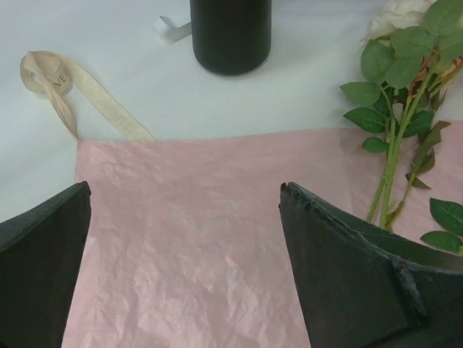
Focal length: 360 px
camera-to-beige ribbon at <60, 84> distance ... 47.1 cm
distance from fingertips to the flattened pink paper at <186, 198> ... 22.9 cm
end effector tip to the black vase at <229, 4> distance ... 28.6 cm
the beige ribbon at <60, 84> left or right of hand ... Left
